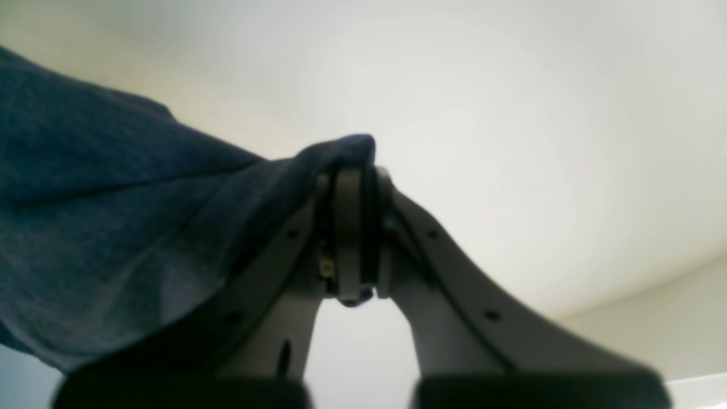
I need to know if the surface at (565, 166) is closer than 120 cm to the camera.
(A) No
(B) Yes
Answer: (B)
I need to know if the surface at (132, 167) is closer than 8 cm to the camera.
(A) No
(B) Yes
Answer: (A)
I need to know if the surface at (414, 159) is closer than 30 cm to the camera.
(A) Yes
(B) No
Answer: (B)
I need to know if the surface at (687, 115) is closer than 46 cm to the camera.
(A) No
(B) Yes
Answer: (A)
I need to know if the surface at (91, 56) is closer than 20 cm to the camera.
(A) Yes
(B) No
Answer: (B)
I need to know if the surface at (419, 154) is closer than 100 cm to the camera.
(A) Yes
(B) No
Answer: (A)
